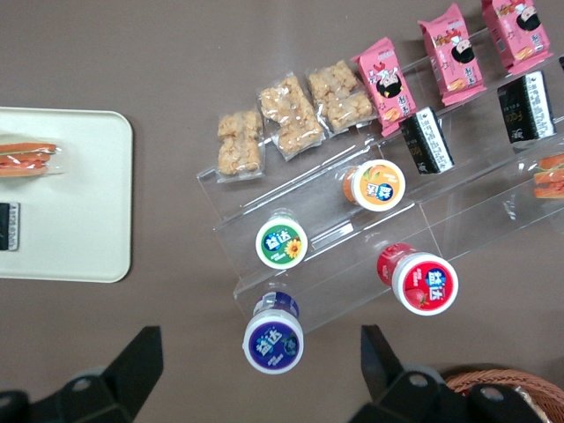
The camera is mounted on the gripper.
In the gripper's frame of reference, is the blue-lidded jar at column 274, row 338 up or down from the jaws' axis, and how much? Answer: It's 78 mm down in the gripper's frame.
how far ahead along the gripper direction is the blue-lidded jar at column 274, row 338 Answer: Close to 138 mm.
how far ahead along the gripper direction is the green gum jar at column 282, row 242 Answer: Close to 206 mm.
